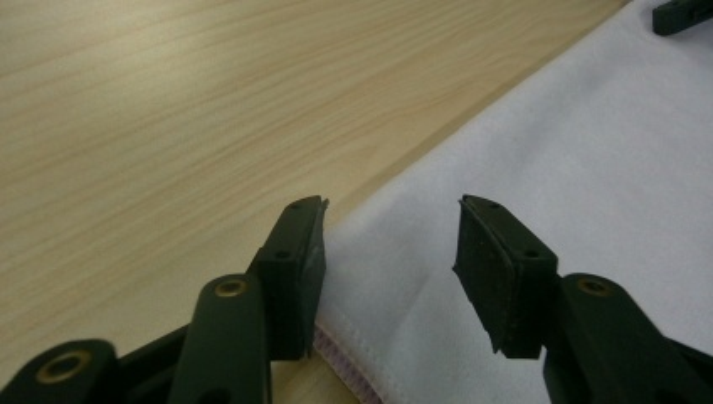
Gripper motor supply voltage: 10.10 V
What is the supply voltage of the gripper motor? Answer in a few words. 10.10 V
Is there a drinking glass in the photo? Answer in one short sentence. No, there is no drinking glass in view.
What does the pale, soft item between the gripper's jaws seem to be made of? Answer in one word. Fabric
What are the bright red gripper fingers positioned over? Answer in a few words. The fingers are black, over pale cloth
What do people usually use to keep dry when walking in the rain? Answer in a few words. An umbrella or raincoat
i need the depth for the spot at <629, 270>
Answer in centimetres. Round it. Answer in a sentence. It's about 16 centimetres away.
